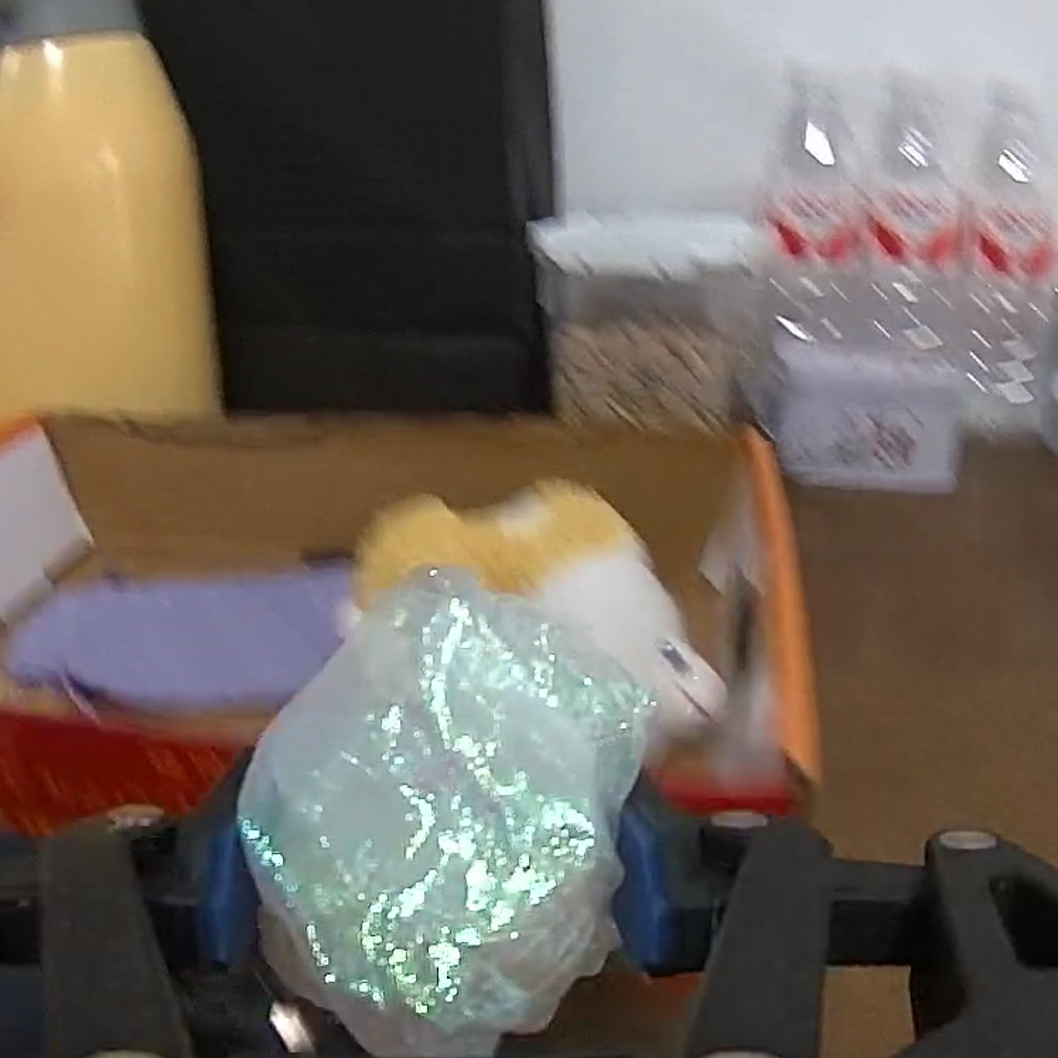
How wide must the gripper open to fit around the iridescent plastic bag?
A) 0.4 in
B) 1.8 in
C) 0.8 in
B
Which is further into the scene, the iridescent plastic bag or the white plastic bottle at <1013, 194>?
A) the white plastic bottle
B) the iridescent plastic bag
A
What's the depth to the purple cloth at <219, 641>?
A) 26.4 in
B) 15.7 in
C) 74.9 in
D) 44.5 in
B
